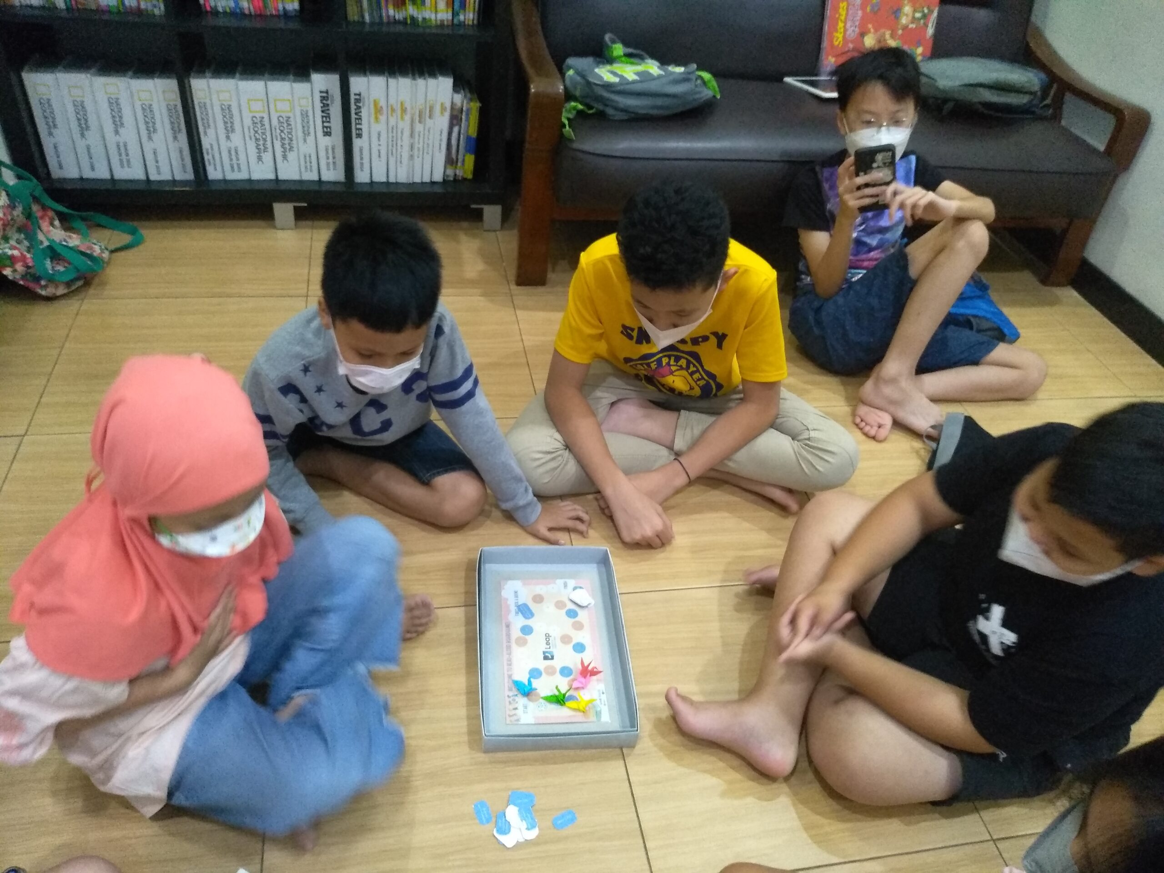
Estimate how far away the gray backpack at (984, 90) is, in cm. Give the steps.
Endpoints: (920, 84), (1048, 89)
Real size ~ 31.8 cm
Apparent size = sqrt((1048 - 920)**2 + (89 - 84)**2) = 128 px
Focal length ~ 820 px
Distance = focal length * real size / apparent size = 820 * 31.8 / 128 = 203.7 cm
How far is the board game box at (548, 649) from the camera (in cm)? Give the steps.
Endpoints: (557, 545), (557, 749)
Real size ~ 29.9 cm
Apparent size = 749 - 545 = 204 px
Distance = focal length * real size / apparent size = 820 * 29.9 / 204 = 120.2 cm
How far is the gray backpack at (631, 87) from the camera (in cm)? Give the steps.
Endpoints: (561, 121), (717, 82)
Real size ~ 36.0 cm
Apparent size = sqrt((717 - 561)**2 + (121 - 82)**2) = 161 px
Distance = focal length * real size / apparent size = 820 * 36.0 / 161 = 183.4 cm
